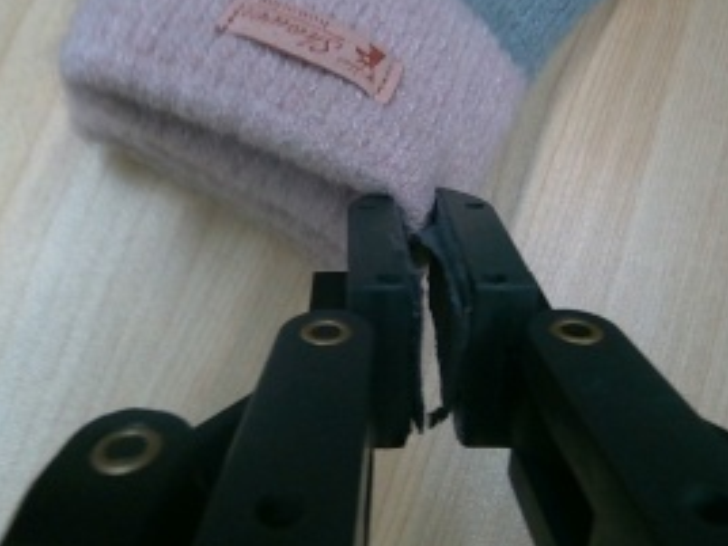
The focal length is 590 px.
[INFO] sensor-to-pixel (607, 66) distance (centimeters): 15
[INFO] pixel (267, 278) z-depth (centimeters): 13
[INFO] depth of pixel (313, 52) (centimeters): 10
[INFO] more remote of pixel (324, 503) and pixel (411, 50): pixel (411, 50)
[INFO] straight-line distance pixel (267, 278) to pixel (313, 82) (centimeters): 5
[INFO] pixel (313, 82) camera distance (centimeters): 10
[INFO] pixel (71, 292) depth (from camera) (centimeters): 13
